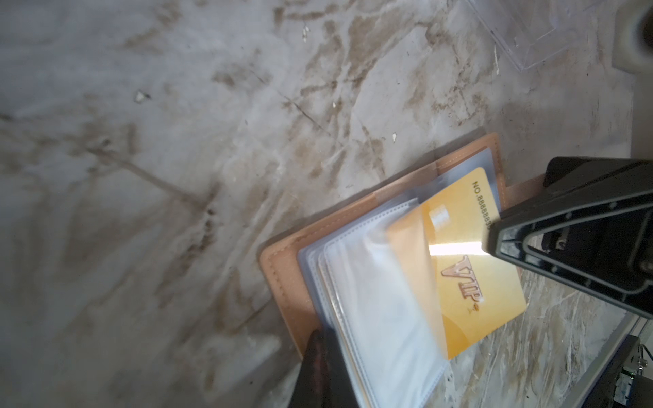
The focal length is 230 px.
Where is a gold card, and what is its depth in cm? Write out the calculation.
Position in the image: (466, 286)
Opposite edges: (432, 196), (495, 329)
Size in the image = √((495 - 432)² + (329 - 196)²) = 147 px
Actual size ≈ 7.9 cm
Distance from the camera = focal length × actual size / size in the image = 230 × 7.9 / 147 = 12.4 cm
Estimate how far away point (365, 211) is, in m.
0.106
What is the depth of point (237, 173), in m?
0.083
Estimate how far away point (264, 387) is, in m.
0.090
